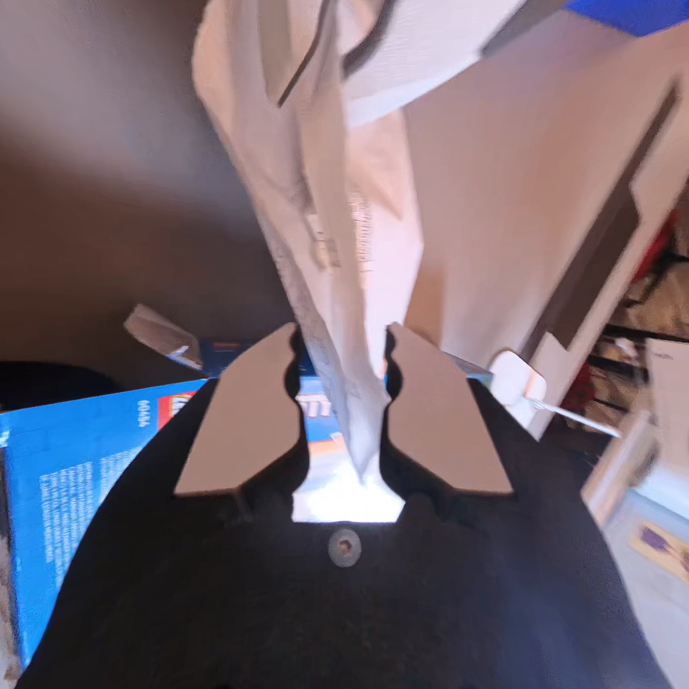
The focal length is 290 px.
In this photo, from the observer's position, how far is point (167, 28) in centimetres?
16.9

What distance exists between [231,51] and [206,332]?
0.174 m

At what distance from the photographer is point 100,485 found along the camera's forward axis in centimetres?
13.0

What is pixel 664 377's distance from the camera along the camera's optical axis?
261 millimetres

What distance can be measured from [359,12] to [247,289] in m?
0.169

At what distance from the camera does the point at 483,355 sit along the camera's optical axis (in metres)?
0.394

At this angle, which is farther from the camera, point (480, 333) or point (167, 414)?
point (480, 333)

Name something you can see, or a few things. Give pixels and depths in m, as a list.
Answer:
- white paper bag (328, 209): 0.090 m

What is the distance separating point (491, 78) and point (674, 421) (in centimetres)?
35.2

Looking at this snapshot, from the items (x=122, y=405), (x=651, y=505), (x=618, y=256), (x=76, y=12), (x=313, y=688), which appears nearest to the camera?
(x=313, y=688)

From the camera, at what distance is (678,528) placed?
258 millimetres

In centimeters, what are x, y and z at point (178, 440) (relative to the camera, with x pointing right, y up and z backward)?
(-4.2, -2.4, -7.3)

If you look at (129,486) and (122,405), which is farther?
(122,405)

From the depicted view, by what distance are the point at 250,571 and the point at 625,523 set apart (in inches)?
15.24

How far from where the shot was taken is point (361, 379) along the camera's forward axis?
121 millimetres

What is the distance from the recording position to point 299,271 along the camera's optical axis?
10.7 cm

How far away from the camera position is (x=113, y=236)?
18.4cm

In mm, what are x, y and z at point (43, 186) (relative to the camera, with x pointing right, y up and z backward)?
(-170, 89, -163)
